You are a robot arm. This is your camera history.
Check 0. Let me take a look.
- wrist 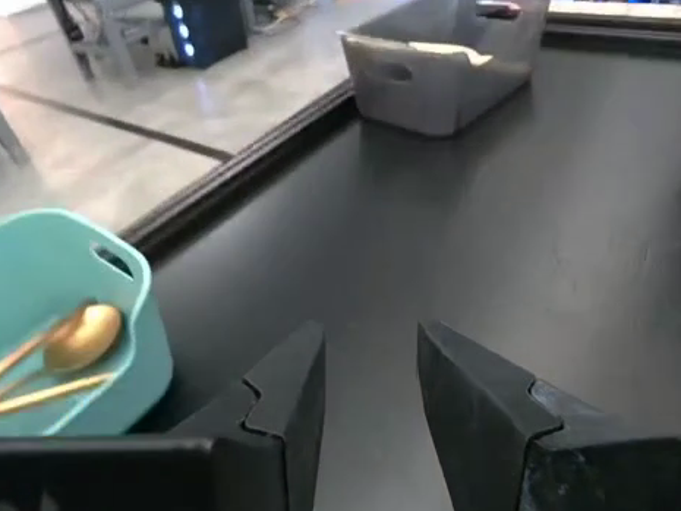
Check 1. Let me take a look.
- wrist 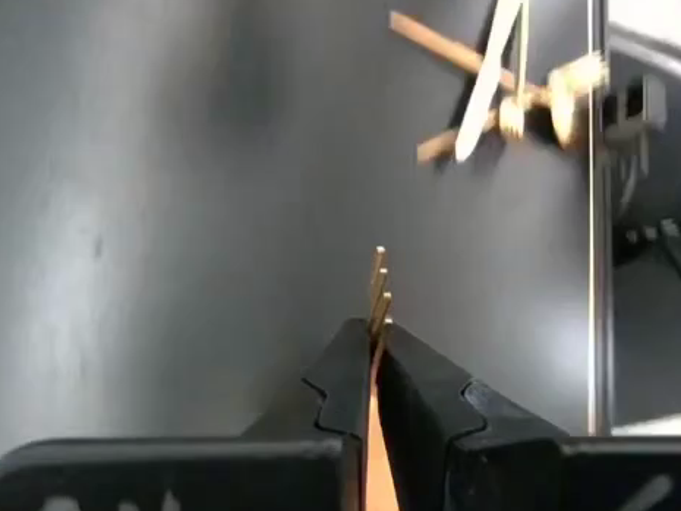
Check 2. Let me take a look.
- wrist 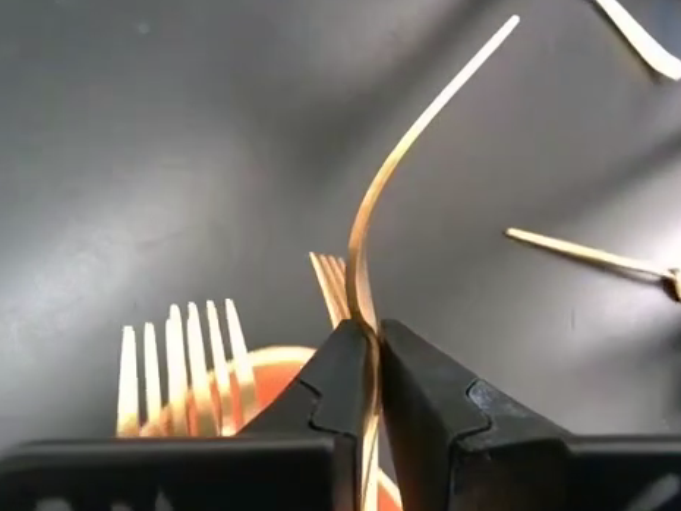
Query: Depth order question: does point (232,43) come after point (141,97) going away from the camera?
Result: yep
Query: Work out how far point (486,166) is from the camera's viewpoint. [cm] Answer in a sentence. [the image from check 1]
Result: The camera depth at point (486,166) is 41.0 cm.
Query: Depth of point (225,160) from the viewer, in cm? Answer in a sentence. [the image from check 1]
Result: The distance between the lens and point (225,160) is 33.5 cm.
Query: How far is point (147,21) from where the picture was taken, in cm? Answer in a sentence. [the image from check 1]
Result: The estimated depth of point (147,21) from the camera is 33.2 cm.
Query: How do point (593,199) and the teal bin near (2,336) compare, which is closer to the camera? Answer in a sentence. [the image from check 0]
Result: Of point (593,199) and the teal bin near (2,336), the lower depth value goes to the teal bin near (2,336).
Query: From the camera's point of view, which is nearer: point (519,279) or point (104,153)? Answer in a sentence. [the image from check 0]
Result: Looking at point (519,279) and point (104,153), the camera sits closer to point (519,279).
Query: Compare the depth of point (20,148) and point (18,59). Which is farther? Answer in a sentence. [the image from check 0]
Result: Comparing point (20,148) with point (18,59), the object at greater depth is point (18,59).
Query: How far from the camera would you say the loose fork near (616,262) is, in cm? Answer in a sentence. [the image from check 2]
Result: Relative to the camera, the loose fork near (616,262) sits at a depth of 35.9 cm.
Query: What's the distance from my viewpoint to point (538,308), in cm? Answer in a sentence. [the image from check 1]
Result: Looking through the camera, point (538,308) is about 40.3 cm away.
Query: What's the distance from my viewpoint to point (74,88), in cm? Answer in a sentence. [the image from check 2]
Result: From the lens, point (74,88) is about 21.4 cm away.
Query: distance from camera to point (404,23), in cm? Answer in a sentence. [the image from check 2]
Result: The distance from the camera to point (404,23) comes out to 33.5 cm.
